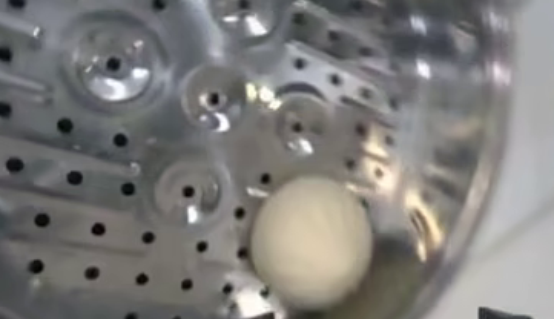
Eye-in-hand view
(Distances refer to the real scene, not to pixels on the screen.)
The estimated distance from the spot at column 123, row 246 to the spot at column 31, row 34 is 104 mm.
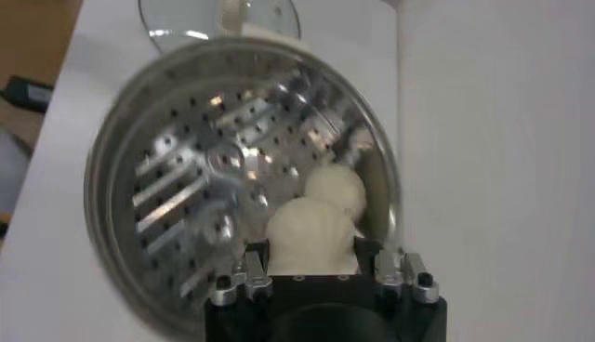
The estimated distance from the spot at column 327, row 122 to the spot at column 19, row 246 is 412 mm.
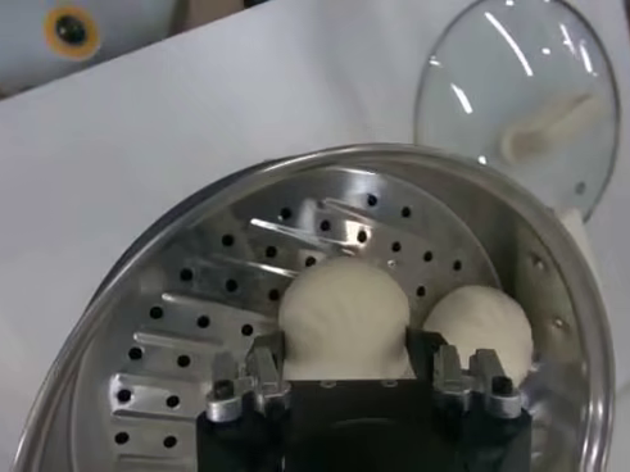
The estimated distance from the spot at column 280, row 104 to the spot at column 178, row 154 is 101 mm.
